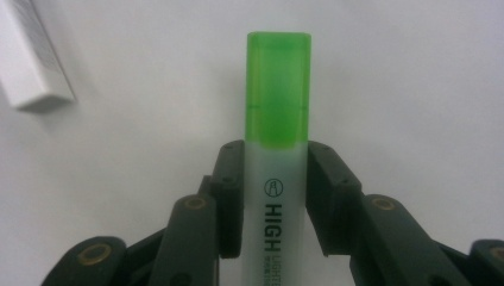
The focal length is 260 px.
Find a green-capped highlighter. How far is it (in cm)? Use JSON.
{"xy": [277, 50], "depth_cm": 7.8}
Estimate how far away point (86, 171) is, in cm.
13.7
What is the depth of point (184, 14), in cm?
14.0
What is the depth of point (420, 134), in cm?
13.6
